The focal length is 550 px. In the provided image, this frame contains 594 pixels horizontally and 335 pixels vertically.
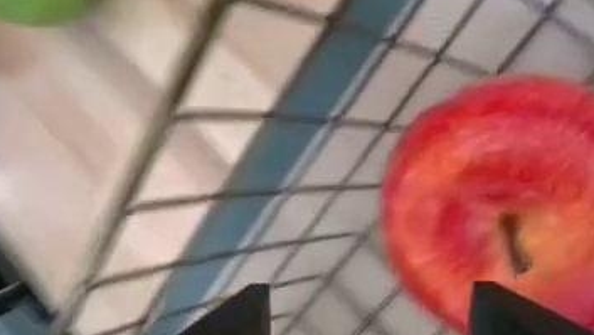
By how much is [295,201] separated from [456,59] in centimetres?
9.5

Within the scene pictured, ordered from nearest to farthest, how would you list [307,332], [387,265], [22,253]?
1. [387,265]
2. [307,332]
3. [22,253]

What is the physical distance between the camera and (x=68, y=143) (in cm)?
33.1

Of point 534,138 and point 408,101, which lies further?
point 408,101

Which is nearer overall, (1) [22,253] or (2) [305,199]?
(2) [305,199]

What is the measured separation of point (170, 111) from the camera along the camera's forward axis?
11.8 cm

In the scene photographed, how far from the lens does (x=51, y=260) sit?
360mm

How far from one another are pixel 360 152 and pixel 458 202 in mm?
96

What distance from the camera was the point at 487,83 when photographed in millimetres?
142

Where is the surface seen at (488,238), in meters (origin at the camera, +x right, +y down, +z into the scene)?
(0.048, 0.018, 0.133)

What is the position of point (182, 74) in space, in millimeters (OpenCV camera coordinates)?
(-23, -19, 114)

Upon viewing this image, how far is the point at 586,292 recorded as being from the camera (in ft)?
0.412

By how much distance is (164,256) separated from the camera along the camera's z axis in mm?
303

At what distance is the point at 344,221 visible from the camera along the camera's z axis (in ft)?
0.785

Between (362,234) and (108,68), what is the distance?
16.8 centimetres

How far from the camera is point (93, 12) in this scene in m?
0.301

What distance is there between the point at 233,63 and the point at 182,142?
0.052 m

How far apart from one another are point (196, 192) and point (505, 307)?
215 millimetres

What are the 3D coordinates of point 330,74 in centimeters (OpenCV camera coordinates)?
(1.4, -3.8, 23.2)

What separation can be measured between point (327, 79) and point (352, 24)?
2.5cm

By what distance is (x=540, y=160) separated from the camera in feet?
0.419

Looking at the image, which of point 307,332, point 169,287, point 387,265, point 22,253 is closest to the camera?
point 387,265

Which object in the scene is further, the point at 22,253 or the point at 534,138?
the point at 22,253
